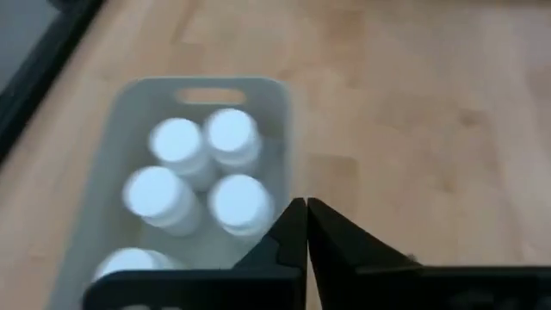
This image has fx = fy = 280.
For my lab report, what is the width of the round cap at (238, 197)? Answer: Something like 0.040 m.
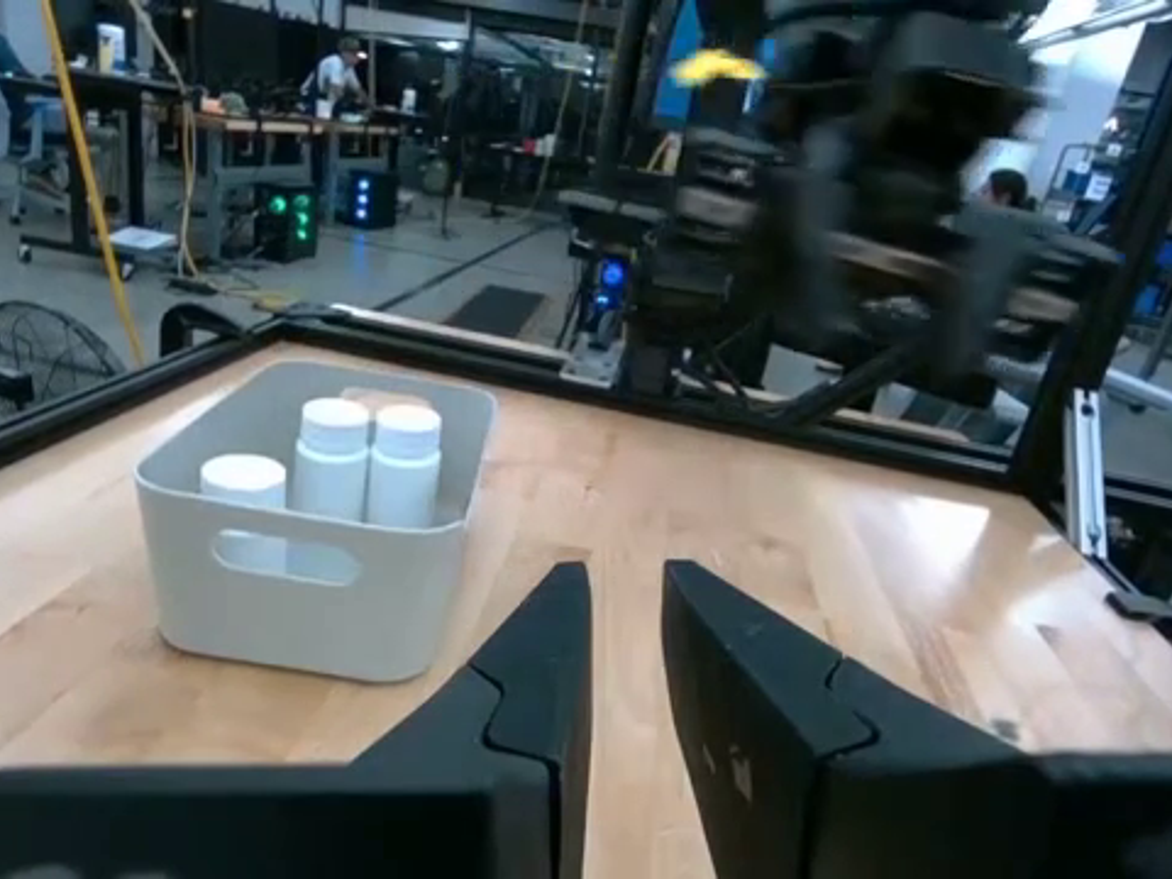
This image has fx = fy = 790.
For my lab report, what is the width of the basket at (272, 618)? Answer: Something like 0.130 m.
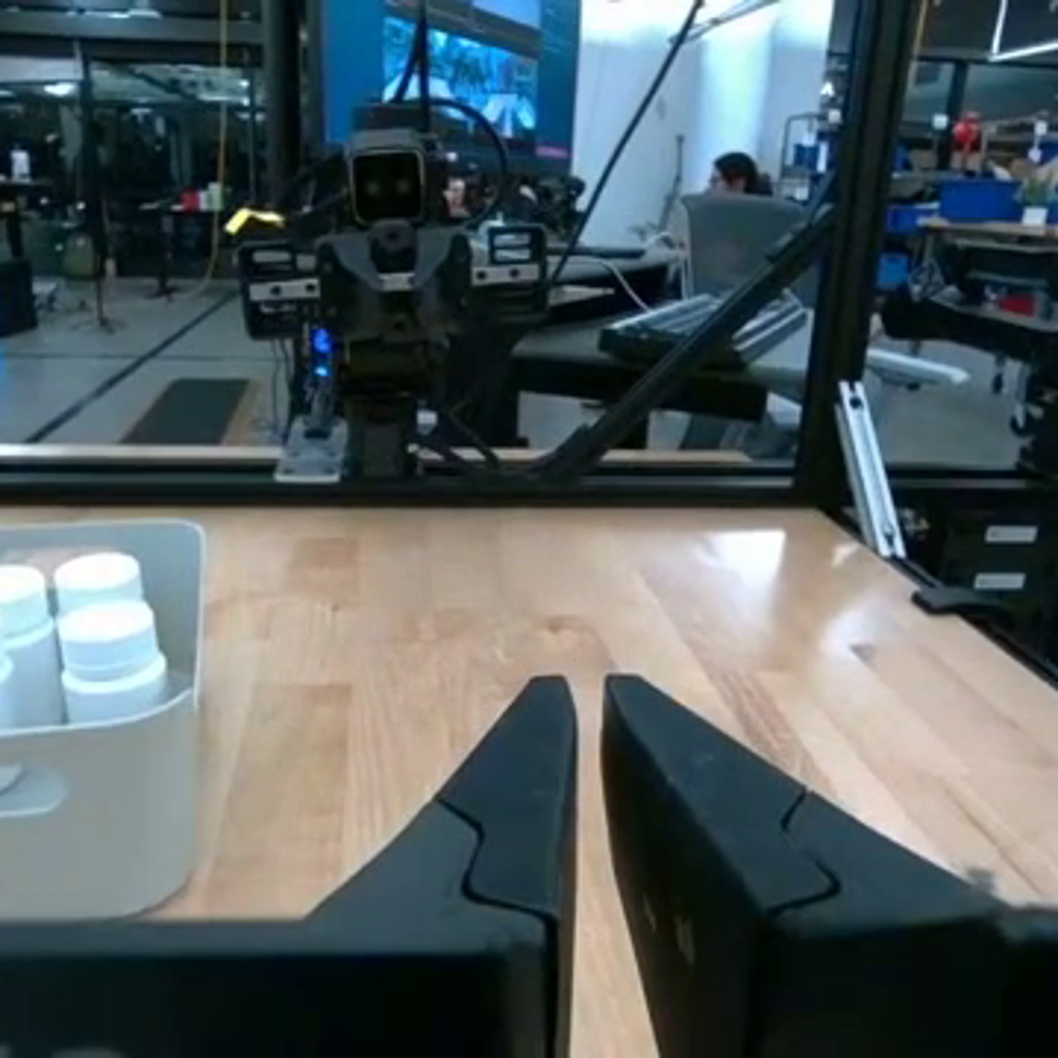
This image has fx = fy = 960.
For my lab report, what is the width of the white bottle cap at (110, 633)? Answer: Something like 0.034 m.
